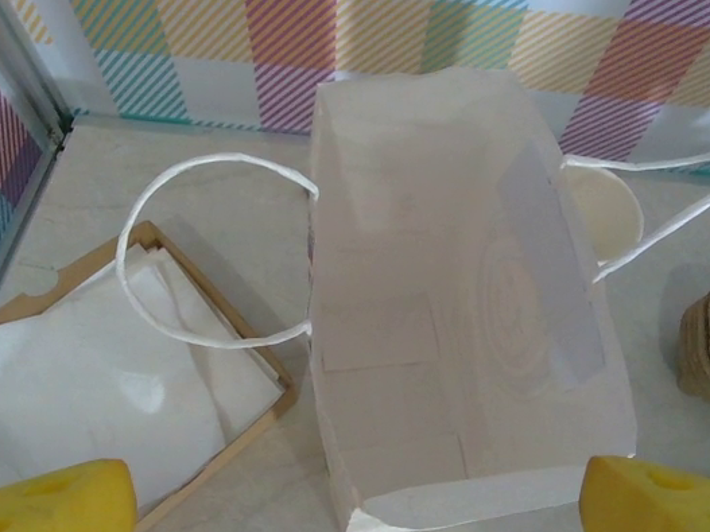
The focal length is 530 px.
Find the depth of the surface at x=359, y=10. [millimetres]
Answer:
Approx. 506 millimetres
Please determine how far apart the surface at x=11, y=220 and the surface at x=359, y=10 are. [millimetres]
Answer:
Approx. 452 millimetres
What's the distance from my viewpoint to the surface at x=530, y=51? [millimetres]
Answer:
Approx. 528 millimetres
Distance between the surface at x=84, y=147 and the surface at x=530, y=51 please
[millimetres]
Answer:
Approx. 493 millimetres
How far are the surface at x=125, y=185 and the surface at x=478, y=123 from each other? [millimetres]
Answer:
Approx. 414 millimetres
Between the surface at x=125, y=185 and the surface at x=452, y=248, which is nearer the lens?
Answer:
The surface at x=452, y=248
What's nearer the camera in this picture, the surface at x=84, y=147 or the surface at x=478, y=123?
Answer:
The surface at x=478, y=123
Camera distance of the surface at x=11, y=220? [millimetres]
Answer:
Approx. 604 millimetres
